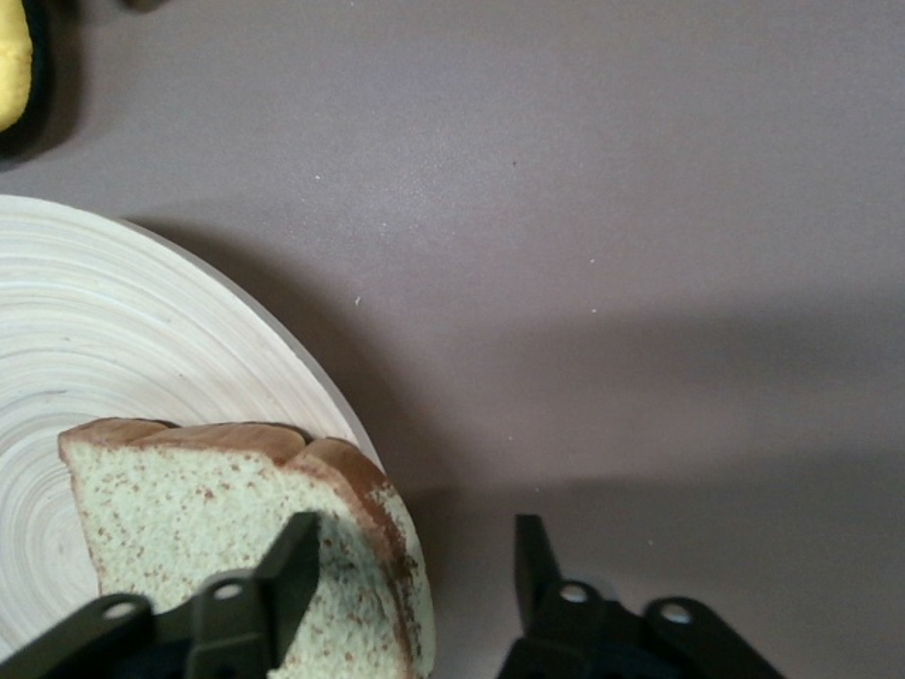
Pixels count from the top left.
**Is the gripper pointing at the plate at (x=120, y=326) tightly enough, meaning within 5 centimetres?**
no

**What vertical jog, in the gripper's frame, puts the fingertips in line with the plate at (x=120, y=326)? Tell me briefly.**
You'd move 6 centimetres up.

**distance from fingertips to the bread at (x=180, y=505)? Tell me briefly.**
About 8 centimetres straight-line.

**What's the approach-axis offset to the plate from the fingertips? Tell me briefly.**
Looks like 3 centimetres.

